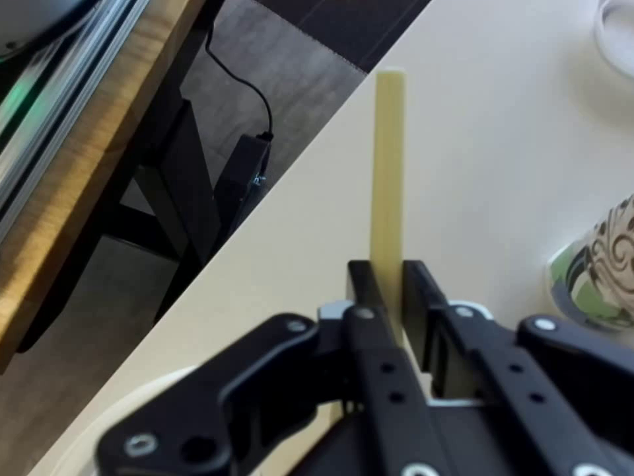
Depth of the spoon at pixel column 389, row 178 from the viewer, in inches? 7.0 in
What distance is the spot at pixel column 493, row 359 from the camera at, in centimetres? 10.1 cm
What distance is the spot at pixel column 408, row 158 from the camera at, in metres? 0.345 m
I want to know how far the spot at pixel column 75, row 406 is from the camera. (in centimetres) 108.0 cm
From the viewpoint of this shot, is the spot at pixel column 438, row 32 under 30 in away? Yes
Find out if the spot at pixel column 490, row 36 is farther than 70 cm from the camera No
